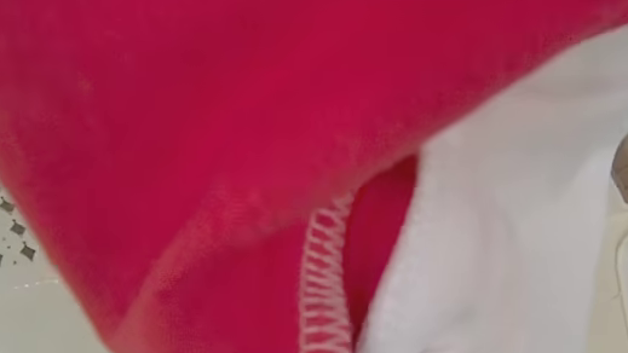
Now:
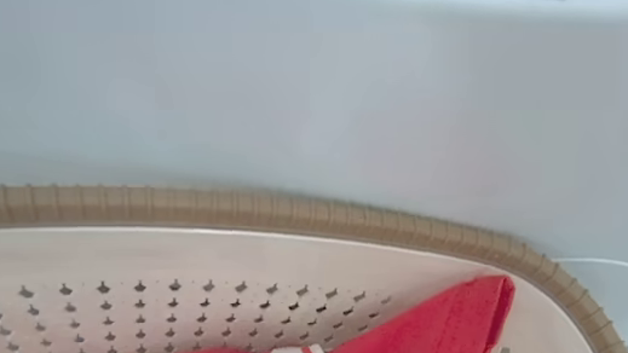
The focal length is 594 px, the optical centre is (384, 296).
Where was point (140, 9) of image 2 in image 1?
out of view
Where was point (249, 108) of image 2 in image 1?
out of view
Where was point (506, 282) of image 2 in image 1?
hidden
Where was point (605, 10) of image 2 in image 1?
out of view
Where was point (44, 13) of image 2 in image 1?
out of view
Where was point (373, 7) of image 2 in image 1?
out of view
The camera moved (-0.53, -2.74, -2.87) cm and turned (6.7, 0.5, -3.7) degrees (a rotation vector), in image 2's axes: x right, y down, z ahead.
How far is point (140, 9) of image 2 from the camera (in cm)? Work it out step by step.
In image 1: out of view, so can't triangulate
Estimated depth ≈ 12.2 cm
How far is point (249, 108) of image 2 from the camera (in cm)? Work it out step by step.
In image 1: out of view, so can't triangulate
Estimated depth ≈ 15.4 cm
